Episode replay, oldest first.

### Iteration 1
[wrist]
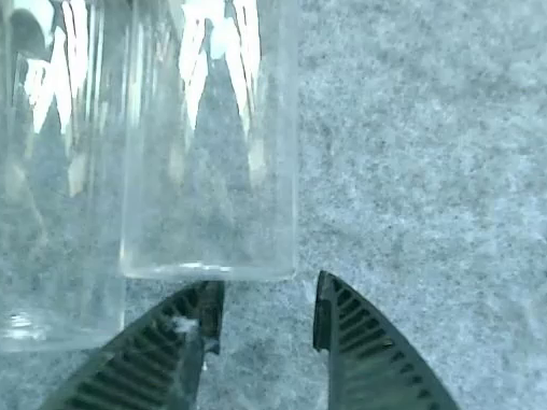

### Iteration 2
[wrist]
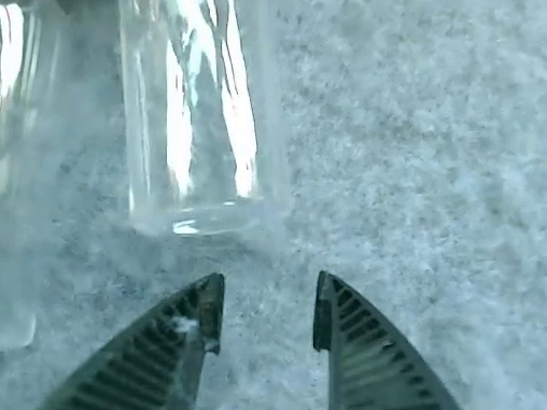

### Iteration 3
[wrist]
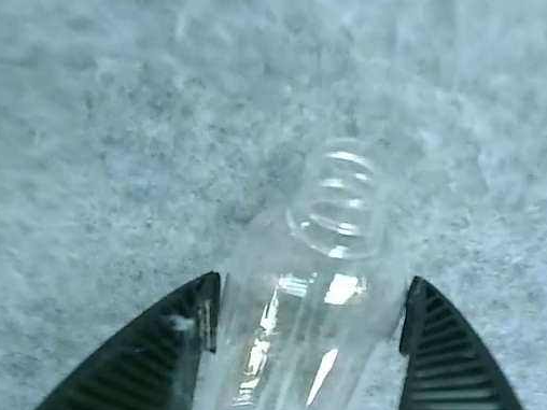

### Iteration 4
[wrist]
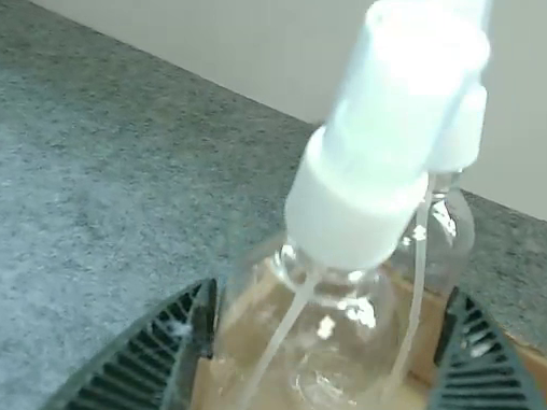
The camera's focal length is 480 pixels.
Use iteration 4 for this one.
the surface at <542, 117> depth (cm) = 29.0
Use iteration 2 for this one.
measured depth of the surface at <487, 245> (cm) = 16.2
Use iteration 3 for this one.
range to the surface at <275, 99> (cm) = 11.2
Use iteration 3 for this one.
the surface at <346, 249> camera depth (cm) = 12.5
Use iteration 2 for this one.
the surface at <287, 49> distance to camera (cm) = 16.0
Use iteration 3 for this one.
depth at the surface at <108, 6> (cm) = 10.3
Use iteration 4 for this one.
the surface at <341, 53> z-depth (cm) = 33.9
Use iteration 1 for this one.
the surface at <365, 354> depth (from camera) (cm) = 9.5
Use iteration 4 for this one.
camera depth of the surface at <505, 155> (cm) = 30.9
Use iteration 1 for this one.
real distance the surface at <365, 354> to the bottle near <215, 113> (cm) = 8.1
